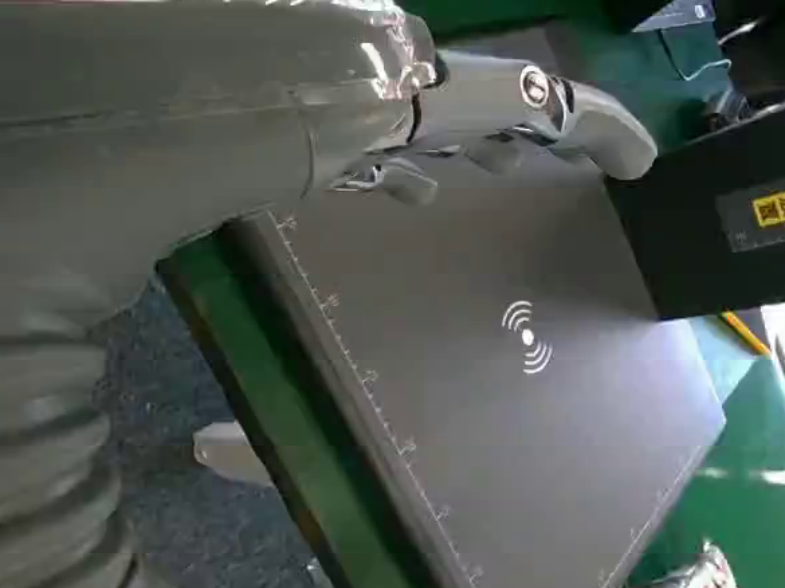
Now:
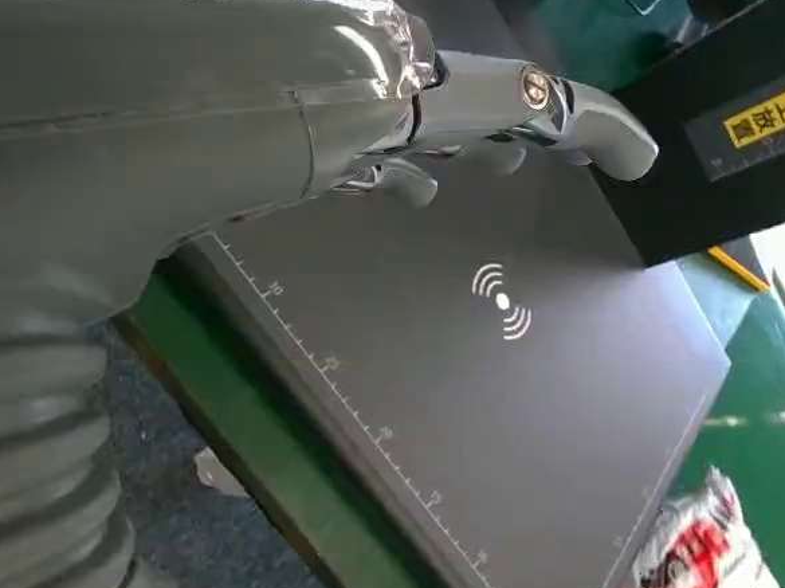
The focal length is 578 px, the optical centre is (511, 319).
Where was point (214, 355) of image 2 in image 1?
[267, 352]
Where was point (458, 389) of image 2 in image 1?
[477, 414]
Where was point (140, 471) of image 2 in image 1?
[139, 442]
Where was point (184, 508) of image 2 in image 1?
[175, 482]
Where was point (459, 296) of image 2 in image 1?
[490, 327]
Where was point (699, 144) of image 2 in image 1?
[726, 217]
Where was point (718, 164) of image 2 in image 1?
[742, 238]
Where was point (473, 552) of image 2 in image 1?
[470, 565]
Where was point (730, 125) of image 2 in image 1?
[758, 205]
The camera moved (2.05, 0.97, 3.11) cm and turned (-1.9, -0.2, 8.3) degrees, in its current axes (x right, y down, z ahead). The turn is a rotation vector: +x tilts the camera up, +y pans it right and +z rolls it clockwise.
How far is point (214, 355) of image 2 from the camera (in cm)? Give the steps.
Same point in image 1: (267, 352)
Lens distortion: small
Without the rotation = (267, 352) rotated by (1.9, 0.2, -8.3) degrees = (276, 367)
Disparity in x = 276 - 214 = 62 px
Pixels from centre = 276 - 511 = -235 px
Depth = (focal length * move right - pixels from centre * move ahead) / disparity = (578 * 2.05 - (-235) * 3.11) / 62 = (1184.9 - (-730.85)) / 62 = 1915.75 / 62 = 30.9 cm
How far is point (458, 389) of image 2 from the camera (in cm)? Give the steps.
Same point in image 1: (477, 414)
Lens distortion: small
Without the rotation = (477, 414) rotated by (1.9, 0.2, -8.3) degrees = (492, 398)
Disparity in x = 492 - 458 = 34 px
Pixels from centre = 492 - 511 = -19 px
Depth = (focal length * move right - pixels from centre * move ahead) / disparity = (578 * 2.05 - (-19) * 3.11) / 34 = (1184.9 - (-59.09)) / 34 = 1243.99 / 34 = 36.6 cm
